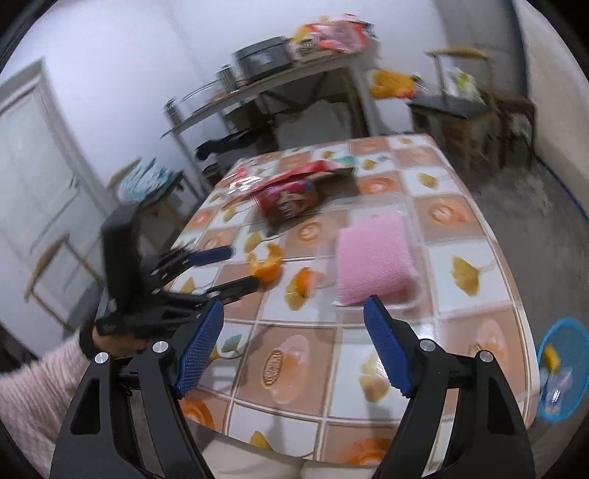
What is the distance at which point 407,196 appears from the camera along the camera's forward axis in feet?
1.041

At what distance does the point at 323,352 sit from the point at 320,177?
0.255 metres

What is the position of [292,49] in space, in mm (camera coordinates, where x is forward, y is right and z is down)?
(813, 5, -960)

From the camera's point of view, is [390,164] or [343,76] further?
[343,76]

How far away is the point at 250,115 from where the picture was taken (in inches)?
68.05

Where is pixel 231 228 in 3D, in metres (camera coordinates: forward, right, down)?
(0.437, -0.118, -0.031)

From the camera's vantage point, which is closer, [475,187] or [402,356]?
[402,356]

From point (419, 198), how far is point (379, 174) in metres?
0.107

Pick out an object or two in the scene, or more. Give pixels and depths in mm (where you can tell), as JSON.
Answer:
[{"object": "pink box", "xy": [373, 258], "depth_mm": 212}, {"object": "blue trash basket", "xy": [561, 368]}, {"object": "peel", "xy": [267, 263], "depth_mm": 307}]

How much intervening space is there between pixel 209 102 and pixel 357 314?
4.545 feet

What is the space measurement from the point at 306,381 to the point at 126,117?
6.726 ft

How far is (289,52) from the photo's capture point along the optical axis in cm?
79.4

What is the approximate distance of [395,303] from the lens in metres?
0.211

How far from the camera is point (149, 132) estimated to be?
1456mm

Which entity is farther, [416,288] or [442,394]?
[416,288]

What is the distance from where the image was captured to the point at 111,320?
142mm

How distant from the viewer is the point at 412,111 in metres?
0.929

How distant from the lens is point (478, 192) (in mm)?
846
